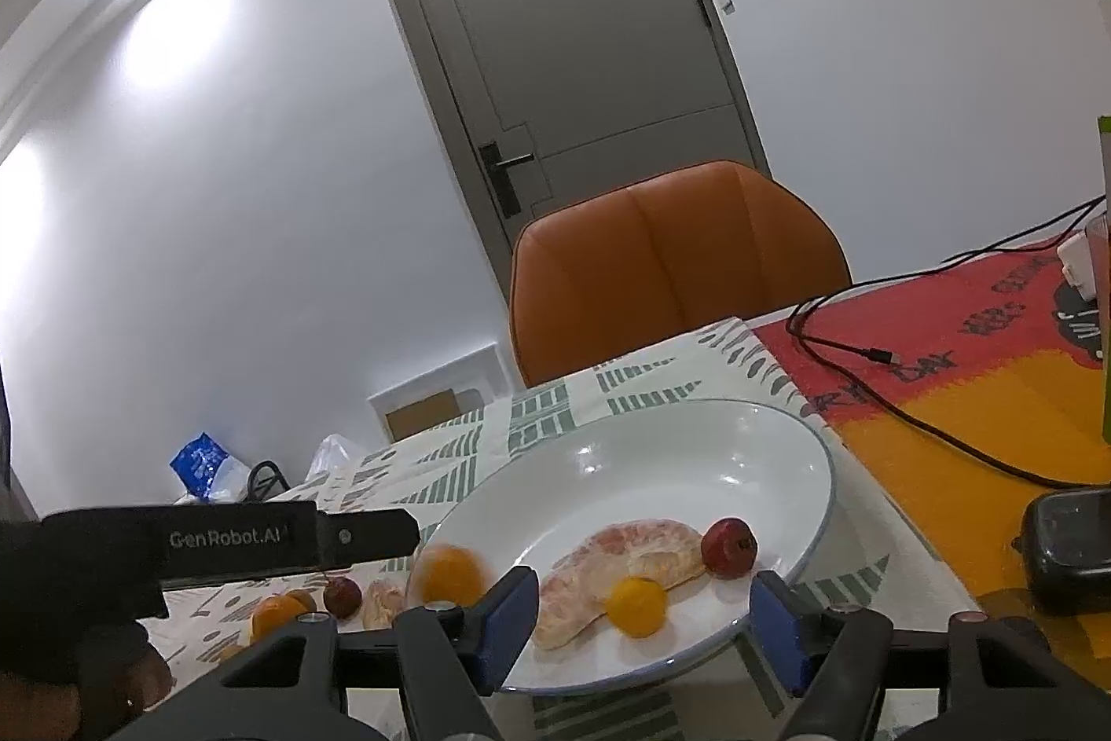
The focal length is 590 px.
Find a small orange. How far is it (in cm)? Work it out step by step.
Pixel: (634, 607)
Edge pixels: (613, 589), (663, 623)
Apparent size = √((663 − 613)² + (623 − 589)²) = 60 px
True size ≈ 2.4 cm
Distance from the camera = focal length × true size / apparent size = 590 × 2.4 / 60 = 23.6 cm
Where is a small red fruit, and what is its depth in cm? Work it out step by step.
Pixel: (731, 550)
Edge pixels: (715, 523), (741, 575)
Apparent size = √((741 − 715)² + (575 − 523)²) = 58 px
True size ≈ 2.5 cm
Distance from the camera = focal length × true size / apparent size = 590 × 2.5 / 58 = 25.4 cm
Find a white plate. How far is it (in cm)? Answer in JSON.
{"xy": [695, 461], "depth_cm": 32.2}
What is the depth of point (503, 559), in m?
0.306
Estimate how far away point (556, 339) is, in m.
0.748
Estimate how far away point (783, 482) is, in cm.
26.6
